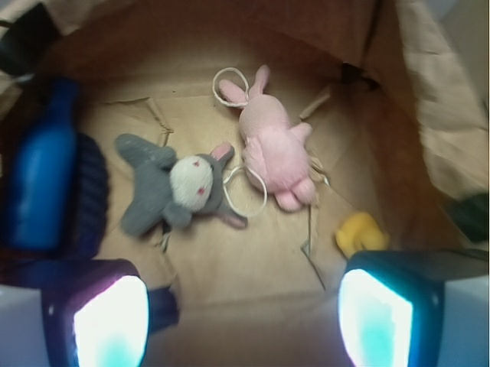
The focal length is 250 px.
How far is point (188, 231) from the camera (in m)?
0.18
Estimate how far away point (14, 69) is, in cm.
10.4
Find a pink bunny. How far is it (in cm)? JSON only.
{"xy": [274, 152], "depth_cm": 16.6}
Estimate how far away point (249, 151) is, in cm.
17.2
